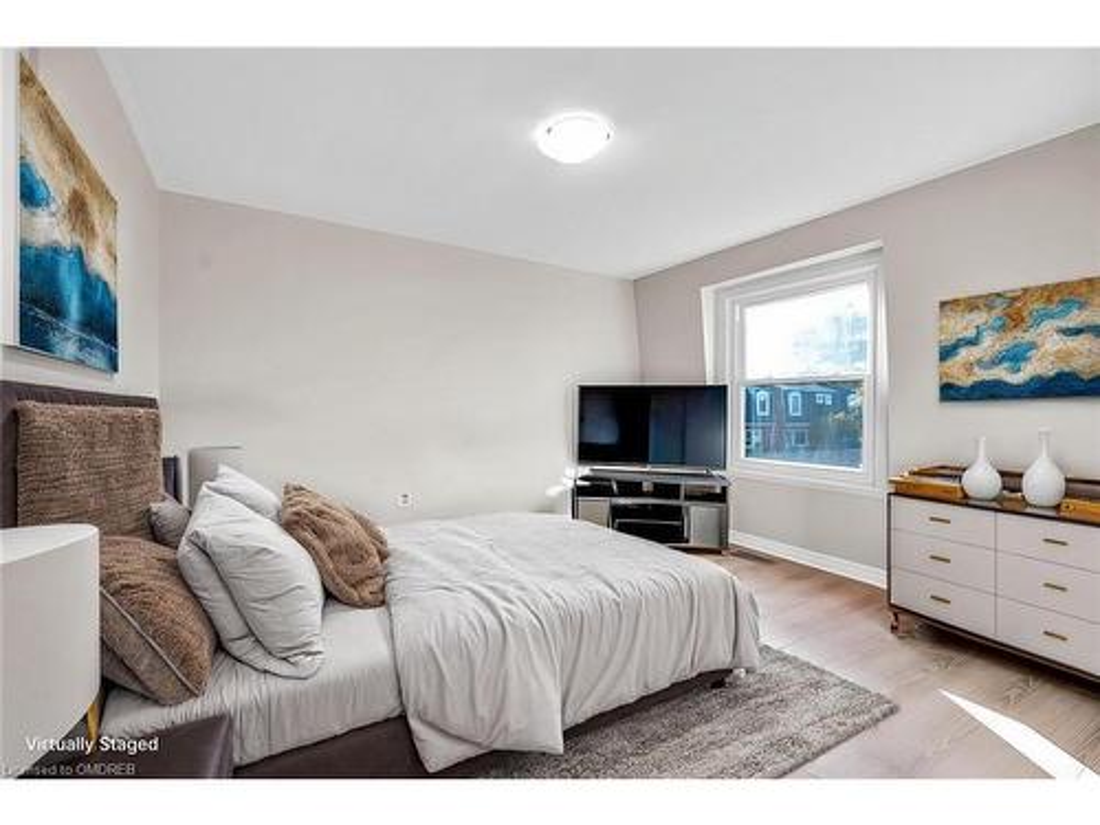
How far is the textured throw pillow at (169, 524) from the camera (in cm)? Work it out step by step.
Edge pixels: (177, 500), (157, 542)
Physical size ≈ 14.8 cm
Size in pixels = √((177 − 157)² + (542 − 500)²) = 47 px
Focal length ≈ 490 px
Depth = focal length × physical size / size in pixels = 490 × 14.8 / 47 = 154.3 cm
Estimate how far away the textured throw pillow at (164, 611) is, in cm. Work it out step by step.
Edge pixels: (155, 541), (156, 703)
Physical size ≈ 36.3 cm
Size in pixels = √((156 − 155)² + (703 − 541)²) = 162 px
Depth = focal length × physical size / size in pixels = 490 × 36.3 / 162 = 109.8 cm
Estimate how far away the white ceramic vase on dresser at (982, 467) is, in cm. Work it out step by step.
Edge pixels: (978, 440), (999, 495)
Physical size ≈ 28.5 cm
Size in pixels = √((999 − 978)² + (495 − 440)²) = 59 px
Depth = focal length × physical size / size in pixels = 490 × 28.5 / 59 = 236.7 cm
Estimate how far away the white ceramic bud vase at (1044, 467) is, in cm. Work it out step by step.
Edge pixels: (1043, 431), (1043, 508)
Physical size ≈ 33.8 cm
Size in pixels = 508 − 431 = 77 px
Depth = focal length × physical size / size in pixels = 490 × 33.8 / 77 = 215.1 cm
